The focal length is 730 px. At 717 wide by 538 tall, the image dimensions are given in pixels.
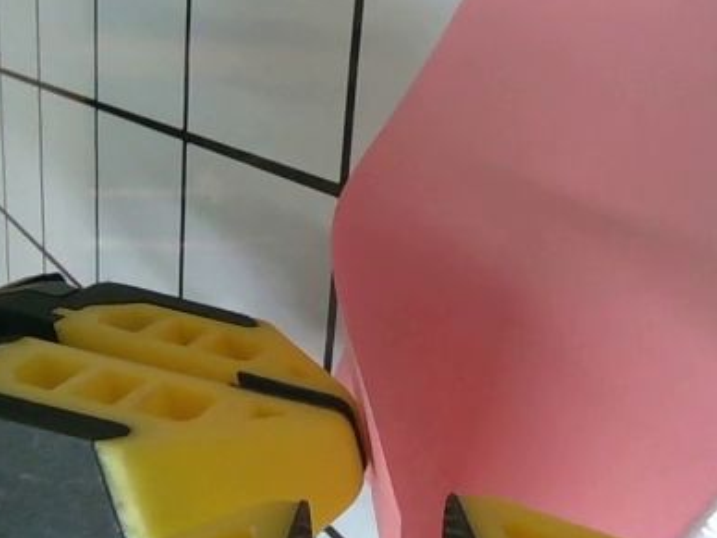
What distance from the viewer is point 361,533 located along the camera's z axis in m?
0.205

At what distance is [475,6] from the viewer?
150 millimetres

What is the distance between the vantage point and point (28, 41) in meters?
0.430

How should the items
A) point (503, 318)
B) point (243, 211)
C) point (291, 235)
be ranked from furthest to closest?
point (243, 211), point (291, 235), point (503, 318)

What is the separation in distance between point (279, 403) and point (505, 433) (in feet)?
0.194

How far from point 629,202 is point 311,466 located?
0.232ft

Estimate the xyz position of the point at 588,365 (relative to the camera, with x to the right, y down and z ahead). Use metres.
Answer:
(0.044, 0.018, 0.138)

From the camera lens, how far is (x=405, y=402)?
18.3 centimetres

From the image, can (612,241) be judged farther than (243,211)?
No

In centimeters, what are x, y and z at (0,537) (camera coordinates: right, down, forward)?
(-5.5, 4.2, 11.3)

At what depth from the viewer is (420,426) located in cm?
17.9

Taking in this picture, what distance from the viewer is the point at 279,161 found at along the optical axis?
21.8 centimetres

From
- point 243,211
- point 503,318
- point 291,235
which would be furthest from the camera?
point 243,211

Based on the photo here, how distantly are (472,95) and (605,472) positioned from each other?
0.080 metres

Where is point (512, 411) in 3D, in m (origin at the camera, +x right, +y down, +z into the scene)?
(0.033, 0.030, 0.154)

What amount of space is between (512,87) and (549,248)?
33 millimetres

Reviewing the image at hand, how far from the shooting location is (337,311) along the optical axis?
20.2 cm

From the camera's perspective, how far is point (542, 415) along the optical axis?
14.8 centimetres

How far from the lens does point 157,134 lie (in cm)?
28.9

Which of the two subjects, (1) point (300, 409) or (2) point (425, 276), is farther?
(2) point (425, 276)

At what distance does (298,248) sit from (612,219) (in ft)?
0.347

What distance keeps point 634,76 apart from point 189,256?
0.628ft

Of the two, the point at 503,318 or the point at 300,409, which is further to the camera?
the point at 503,318
